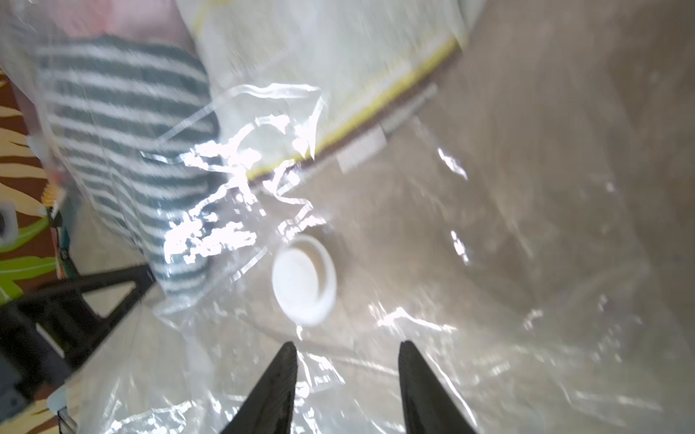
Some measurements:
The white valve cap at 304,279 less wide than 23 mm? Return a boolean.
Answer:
false
